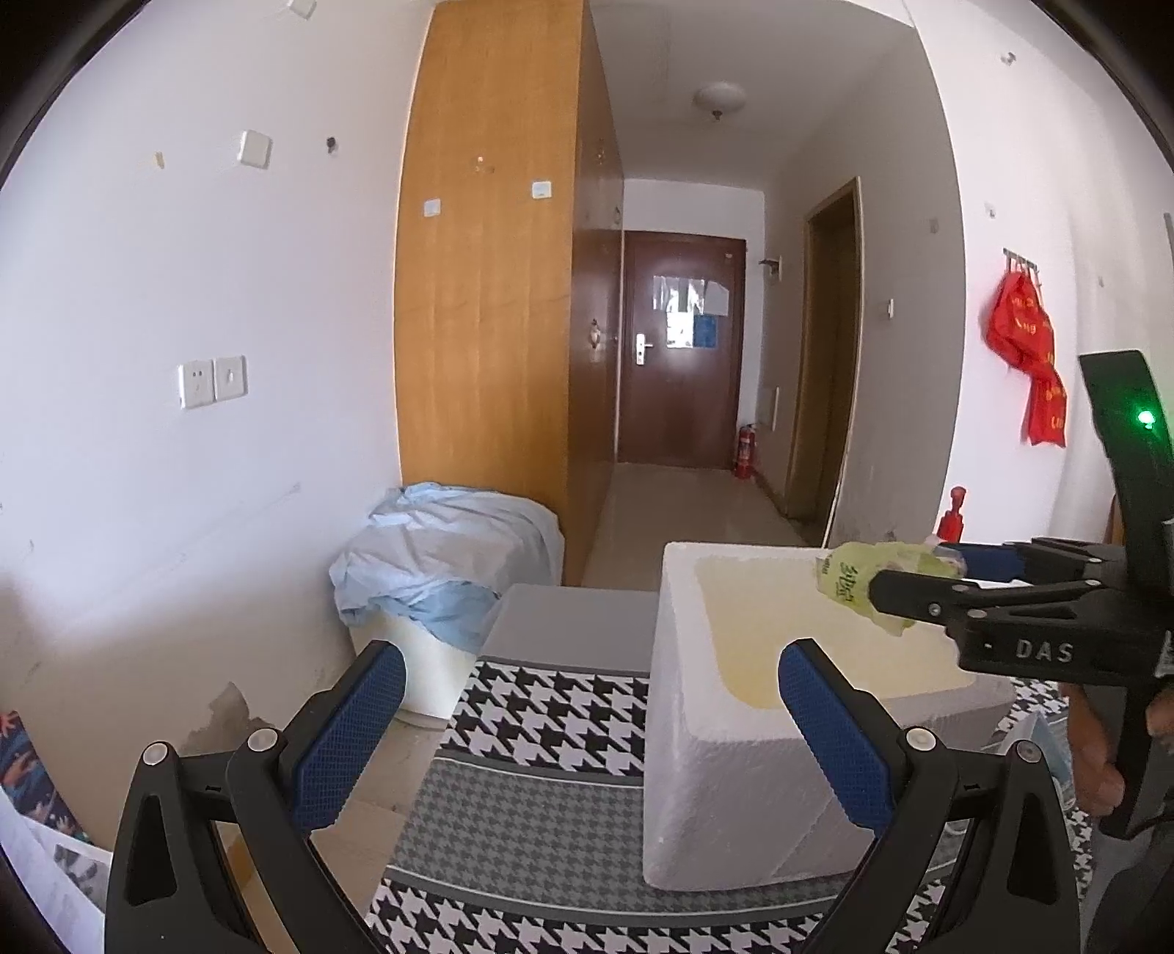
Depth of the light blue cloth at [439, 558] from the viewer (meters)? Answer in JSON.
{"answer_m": 1.118}
